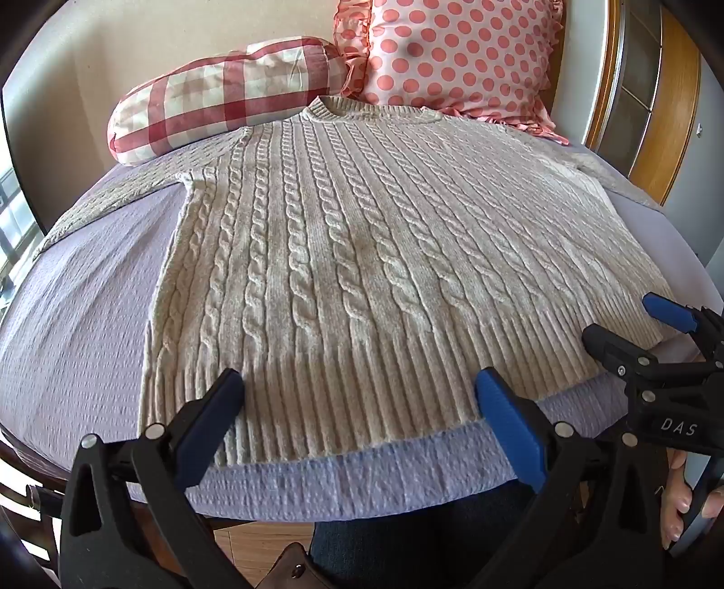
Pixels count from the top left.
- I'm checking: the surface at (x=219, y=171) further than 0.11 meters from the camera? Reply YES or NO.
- YES.
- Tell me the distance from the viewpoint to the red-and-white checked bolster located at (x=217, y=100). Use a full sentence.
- Along the camera's viewing axis, the red-and-white checked bolster located at (x=217, y=100) is 0.298 meters out.
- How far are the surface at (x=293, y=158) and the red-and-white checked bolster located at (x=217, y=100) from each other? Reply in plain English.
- Straight-line distance, the surface at (x=293, y=158) to the red-and-white checked bolster located at (x=217, y=100): 0.216 meters.
